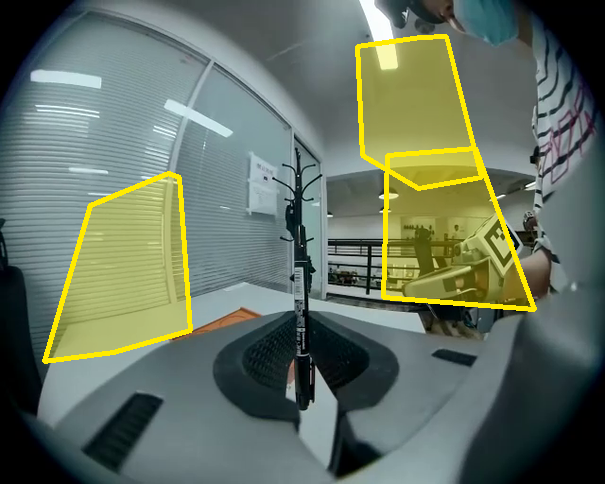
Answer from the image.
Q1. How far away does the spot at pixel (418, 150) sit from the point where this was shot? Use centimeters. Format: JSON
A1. {"estimate_cm": 161}

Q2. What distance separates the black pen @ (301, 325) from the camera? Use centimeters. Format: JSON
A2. {"estimate_cm": 10}

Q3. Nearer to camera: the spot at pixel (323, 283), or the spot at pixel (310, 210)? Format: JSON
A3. {"estimate": "spot at pixel (310, 210)"}

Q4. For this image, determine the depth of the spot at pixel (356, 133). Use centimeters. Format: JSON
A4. {"estimate_cm": 208}

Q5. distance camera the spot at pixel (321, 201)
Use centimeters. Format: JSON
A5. {"estimate_cm": 230}

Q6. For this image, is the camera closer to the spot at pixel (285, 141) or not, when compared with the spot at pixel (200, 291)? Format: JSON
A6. {"estimate": false}

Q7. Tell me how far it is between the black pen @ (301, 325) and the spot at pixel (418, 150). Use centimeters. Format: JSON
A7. {"estimate_cm": 279}

